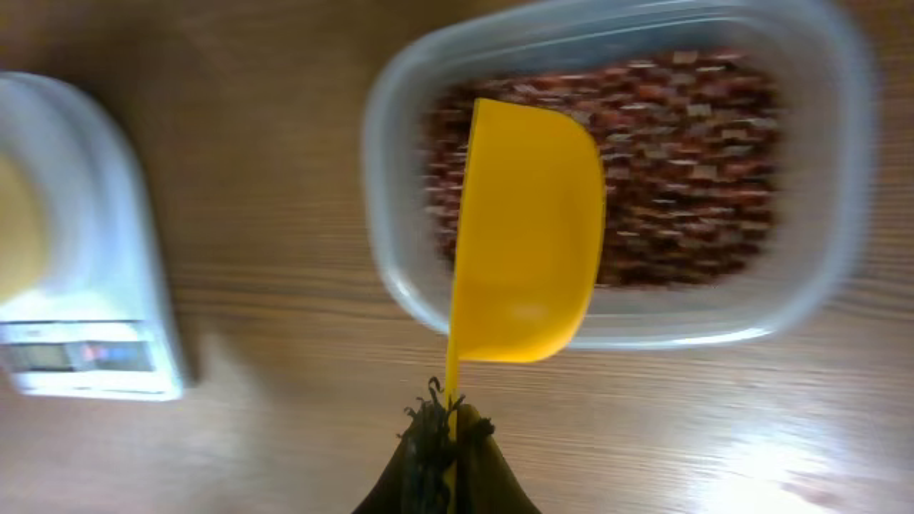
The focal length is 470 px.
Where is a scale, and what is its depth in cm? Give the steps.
Position in the image: (90, 347)
Endpoints: (92, 100), (92, 397)
Apparent span = 397 - 100 = 297 px
Real span: about 21.1 cm
Distance = focal length * real span / apparent span = 470 * 21.1 / 297 = 33.4 cm
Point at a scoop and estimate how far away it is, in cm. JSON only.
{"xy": [534, 193], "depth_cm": 9.6}
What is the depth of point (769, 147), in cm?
16.6
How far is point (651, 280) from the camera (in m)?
0.19
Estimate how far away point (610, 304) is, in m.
0.18
